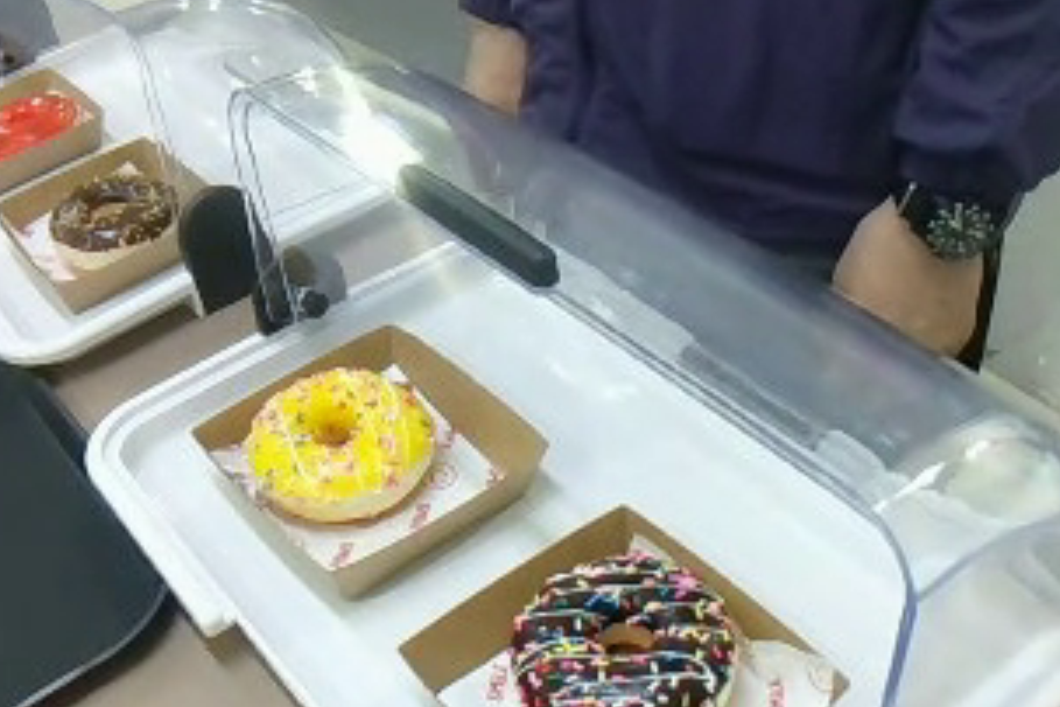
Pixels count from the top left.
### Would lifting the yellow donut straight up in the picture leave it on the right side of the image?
No.

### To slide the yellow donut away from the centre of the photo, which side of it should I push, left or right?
Right.

